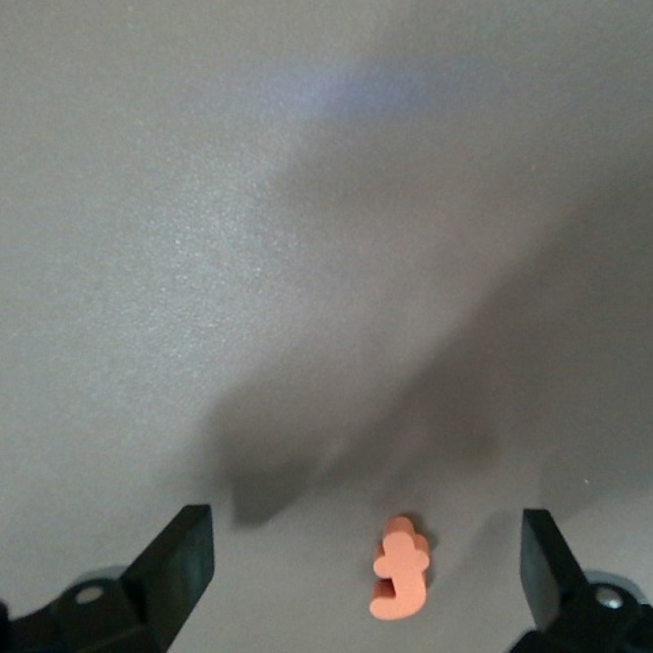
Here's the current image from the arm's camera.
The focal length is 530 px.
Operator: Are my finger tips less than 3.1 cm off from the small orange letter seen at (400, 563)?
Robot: Yes.
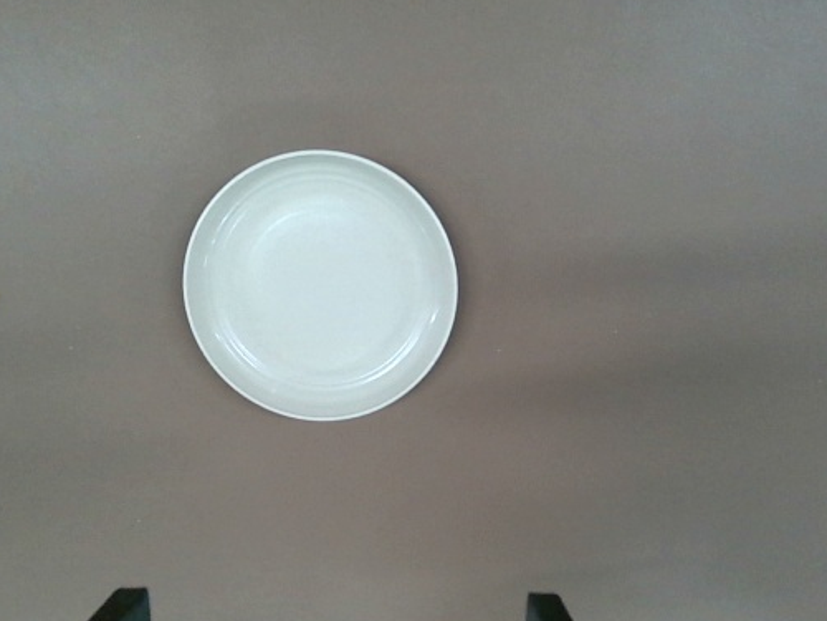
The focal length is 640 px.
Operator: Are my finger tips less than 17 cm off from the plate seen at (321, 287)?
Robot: No.
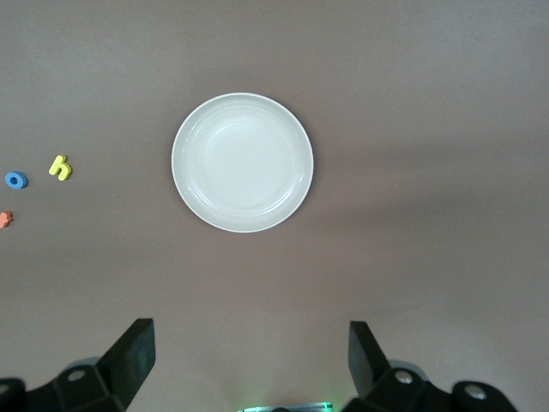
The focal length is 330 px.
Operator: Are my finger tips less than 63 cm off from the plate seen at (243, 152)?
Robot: Yes.
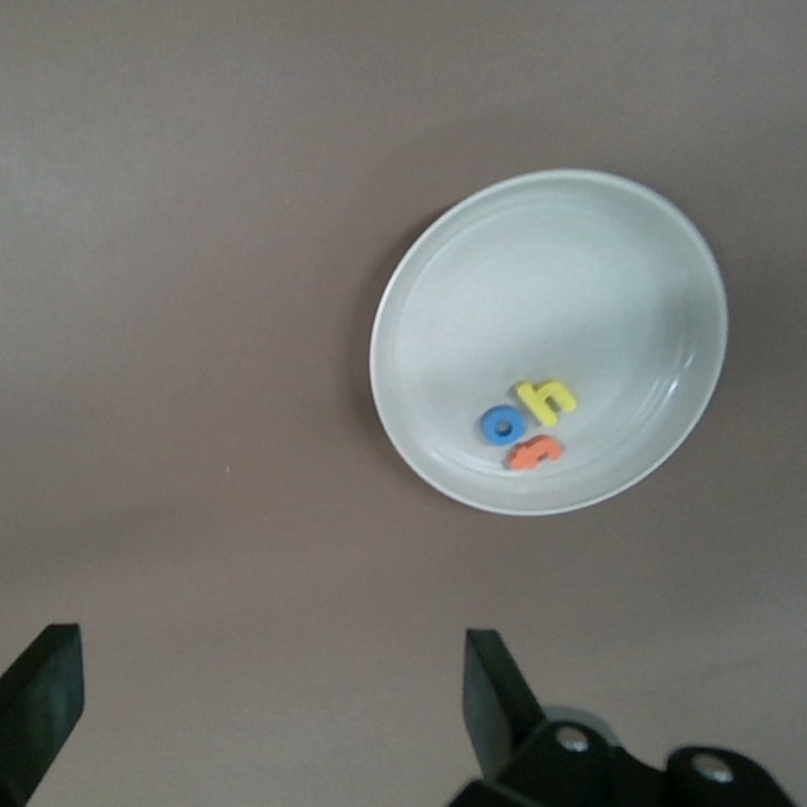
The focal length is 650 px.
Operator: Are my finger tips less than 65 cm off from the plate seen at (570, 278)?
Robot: Yes.
